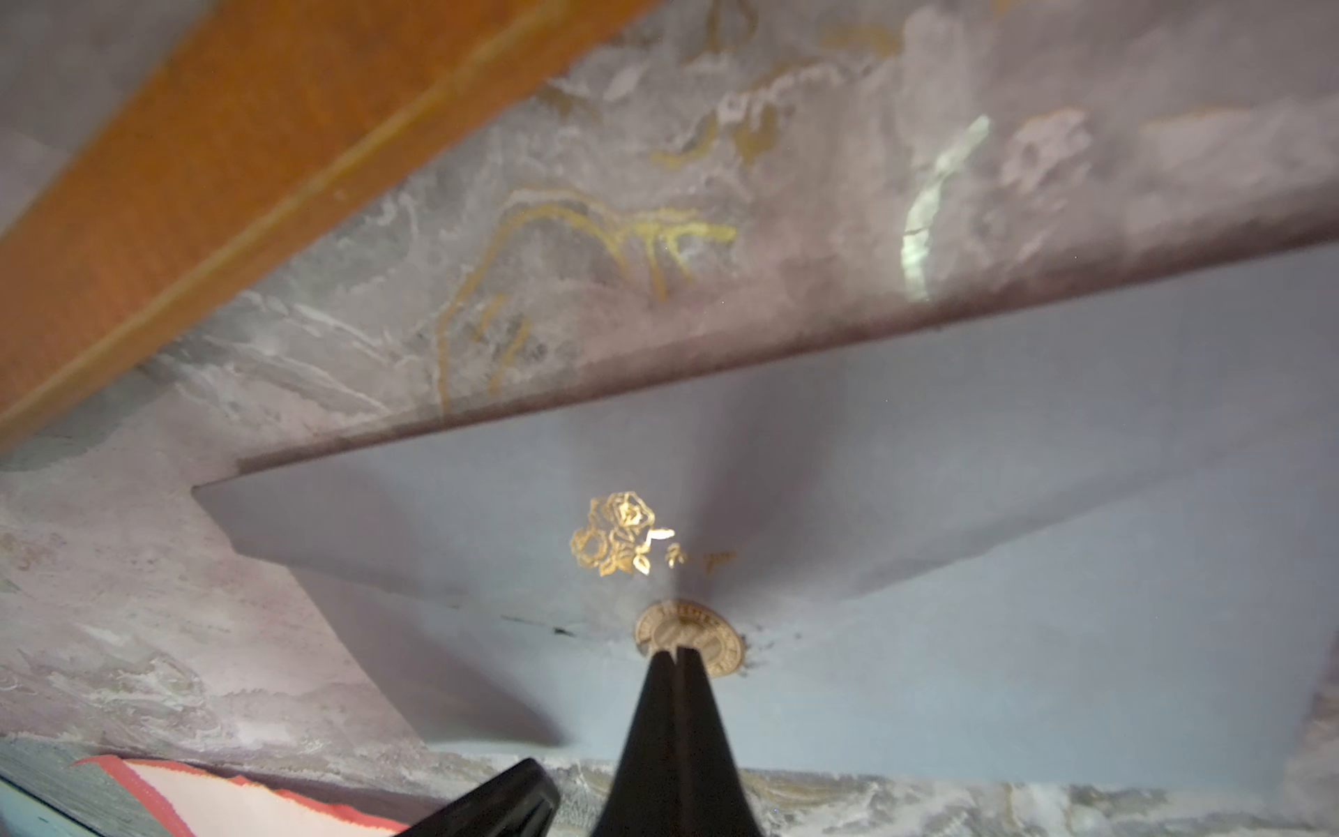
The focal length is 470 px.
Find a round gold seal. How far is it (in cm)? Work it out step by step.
Location: (676, 623)
Edge pixels: (638, 619), (743, 652)
Size in the image = sqrt((743 - 638)**2 + (652 - 619)**2) = 110 px
True size ~ 2.5 cm
Distance from the camera = focal length * true size / size in the image = 470 * 2.5 / 110 = 10.7 cm
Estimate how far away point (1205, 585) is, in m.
0.078
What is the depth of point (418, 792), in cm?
18.2
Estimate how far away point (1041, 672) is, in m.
0.093
